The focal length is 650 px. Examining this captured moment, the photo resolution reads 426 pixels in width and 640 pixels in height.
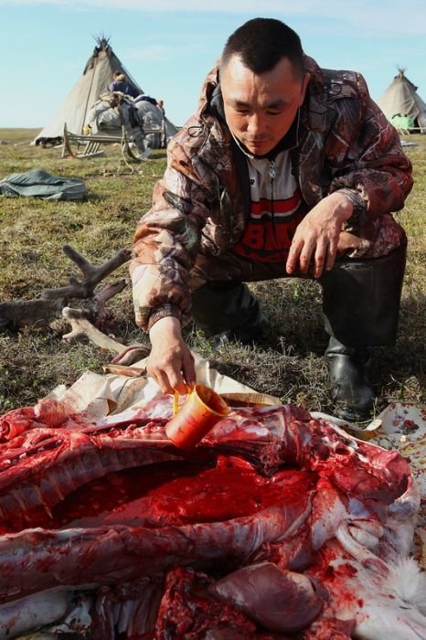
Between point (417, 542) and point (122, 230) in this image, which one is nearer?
point (417, 542)

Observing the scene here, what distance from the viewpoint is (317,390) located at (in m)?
3.59

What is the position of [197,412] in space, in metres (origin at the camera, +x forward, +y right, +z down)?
(2.19, -0.05, 0.31)

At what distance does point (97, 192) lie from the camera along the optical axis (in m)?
10.0

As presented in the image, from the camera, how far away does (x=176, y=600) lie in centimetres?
194

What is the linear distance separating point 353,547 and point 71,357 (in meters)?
2.28

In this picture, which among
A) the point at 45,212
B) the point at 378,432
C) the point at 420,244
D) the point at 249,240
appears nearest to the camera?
the point at 378,432

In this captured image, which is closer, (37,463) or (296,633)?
(296,633)

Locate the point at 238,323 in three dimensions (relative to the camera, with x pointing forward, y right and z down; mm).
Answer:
(4156, 161, 21)

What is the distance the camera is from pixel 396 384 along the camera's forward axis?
12.1 ft

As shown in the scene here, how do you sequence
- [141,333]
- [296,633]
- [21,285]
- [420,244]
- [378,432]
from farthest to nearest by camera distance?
[420,244] > [21,285] > [141,333] > [378,432] > [296,633]

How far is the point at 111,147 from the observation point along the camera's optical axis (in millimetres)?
17516

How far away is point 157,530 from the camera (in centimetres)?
206

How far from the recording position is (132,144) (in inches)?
673

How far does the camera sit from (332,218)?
9.51ft

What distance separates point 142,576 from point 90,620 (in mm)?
200

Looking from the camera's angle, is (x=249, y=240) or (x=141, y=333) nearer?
(x=249, y=240)

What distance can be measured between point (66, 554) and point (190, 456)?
0.75m

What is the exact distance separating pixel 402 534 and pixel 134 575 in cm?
94

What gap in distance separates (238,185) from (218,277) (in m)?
0.71

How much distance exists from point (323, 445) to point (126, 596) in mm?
928

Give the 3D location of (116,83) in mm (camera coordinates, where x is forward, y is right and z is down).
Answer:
(19062, -2837, -6952)

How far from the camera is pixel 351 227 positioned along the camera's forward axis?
3299 millimetres
